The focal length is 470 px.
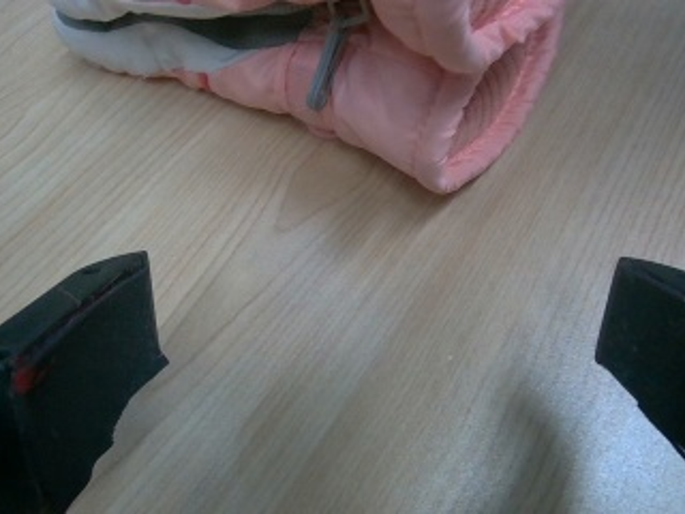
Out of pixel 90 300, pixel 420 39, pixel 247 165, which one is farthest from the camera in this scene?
pixel 247 165

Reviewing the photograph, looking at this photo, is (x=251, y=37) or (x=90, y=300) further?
(x=251, y=37)

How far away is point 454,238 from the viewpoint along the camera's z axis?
139 millimetres

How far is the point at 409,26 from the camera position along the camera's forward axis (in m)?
0.103

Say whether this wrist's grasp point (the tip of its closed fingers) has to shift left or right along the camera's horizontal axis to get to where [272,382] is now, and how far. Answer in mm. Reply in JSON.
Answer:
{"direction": "left", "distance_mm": 26}

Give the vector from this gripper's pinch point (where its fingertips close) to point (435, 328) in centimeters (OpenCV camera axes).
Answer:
(1.7, 1.2, 1.1)

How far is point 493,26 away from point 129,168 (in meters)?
0.129

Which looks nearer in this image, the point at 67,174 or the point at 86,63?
the point at 67,174

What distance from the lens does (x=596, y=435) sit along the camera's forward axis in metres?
0.108

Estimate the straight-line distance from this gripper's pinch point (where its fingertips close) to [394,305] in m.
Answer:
0.018

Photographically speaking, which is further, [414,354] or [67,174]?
[67,174]

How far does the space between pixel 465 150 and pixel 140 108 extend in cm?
12.8

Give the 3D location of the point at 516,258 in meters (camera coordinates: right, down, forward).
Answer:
(0.050, 0.000, 0.133)

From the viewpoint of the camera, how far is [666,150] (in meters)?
0.147

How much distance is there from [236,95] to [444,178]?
8.5cm

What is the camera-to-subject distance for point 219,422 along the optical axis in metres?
0.118

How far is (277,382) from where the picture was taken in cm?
12.2

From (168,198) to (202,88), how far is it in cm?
5.4

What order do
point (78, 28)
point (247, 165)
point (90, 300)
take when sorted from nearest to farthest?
1. point (90, 300)
2. point (247, 165)
3. point (78, 28)

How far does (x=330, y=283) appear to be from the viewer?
135mm

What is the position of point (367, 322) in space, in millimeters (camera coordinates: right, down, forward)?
(7, 18, 128)

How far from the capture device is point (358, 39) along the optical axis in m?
0.138

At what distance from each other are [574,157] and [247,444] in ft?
0.427

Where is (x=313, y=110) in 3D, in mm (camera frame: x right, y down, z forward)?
(-9, -48, 151)

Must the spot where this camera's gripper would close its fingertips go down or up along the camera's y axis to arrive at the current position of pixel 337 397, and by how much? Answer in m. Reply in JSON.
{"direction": "down", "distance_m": 0.028}

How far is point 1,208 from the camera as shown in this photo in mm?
164

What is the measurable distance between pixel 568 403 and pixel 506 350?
0.018 meters
